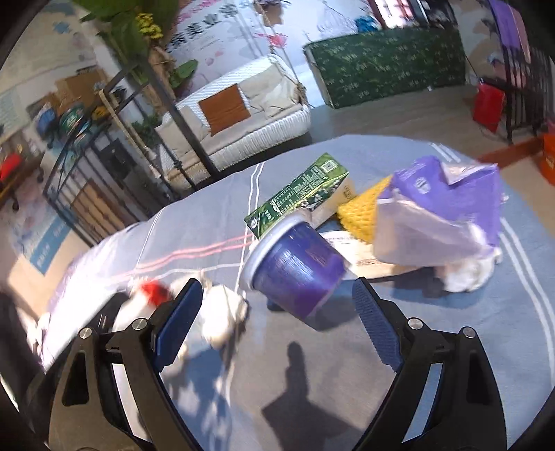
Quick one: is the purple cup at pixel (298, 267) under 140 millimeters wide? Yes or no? yes
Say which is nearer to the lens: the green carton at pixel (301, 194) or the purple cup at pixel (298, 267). the purple cup
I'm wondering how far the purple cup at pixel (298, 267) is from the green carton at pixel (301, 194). roughly 0.096 meters
